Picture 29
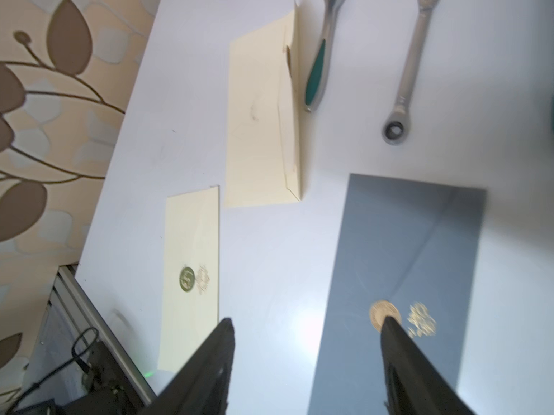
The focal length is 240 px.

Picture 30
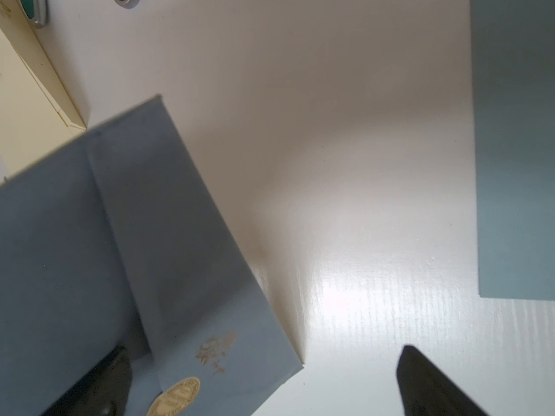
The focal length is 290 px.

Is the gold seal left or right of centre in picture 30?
Left.

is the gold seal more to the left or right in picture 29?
Right.

